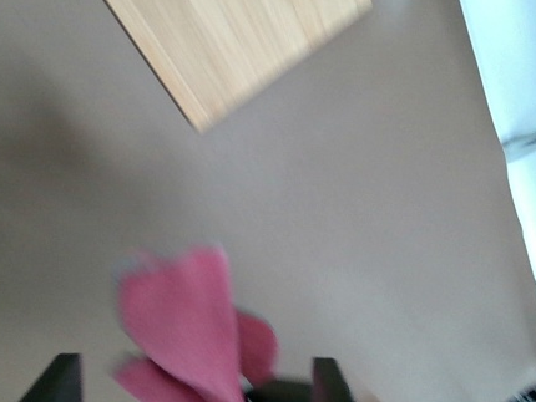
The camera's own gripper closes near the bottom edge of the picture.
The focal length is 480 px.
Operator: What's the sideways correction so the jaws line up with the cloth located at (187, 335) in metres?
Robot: Left: 0.006 m.
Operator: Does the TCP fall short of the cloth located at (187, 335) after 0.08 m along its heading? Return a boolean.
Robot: False
